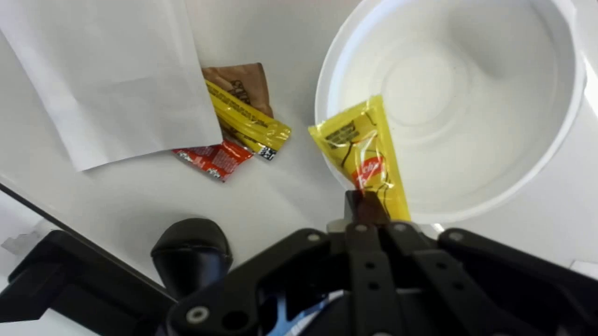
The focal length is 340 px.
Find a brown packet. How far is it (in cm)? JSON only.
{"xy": [239, 78], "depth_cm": 22.3}
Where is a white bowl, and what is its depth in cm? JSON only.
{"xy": [470, 63], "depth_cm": 23.8}
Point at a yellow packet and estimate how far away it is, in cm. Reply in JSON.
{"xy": [262, 133], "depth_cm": 23.8}
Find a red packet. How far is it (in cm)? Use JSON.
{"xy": [217, 159], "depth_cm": 24.4}
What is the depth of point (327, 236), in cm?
12.1
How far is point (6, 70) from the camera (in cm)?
22.6
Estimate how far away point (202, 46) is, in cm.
22.6
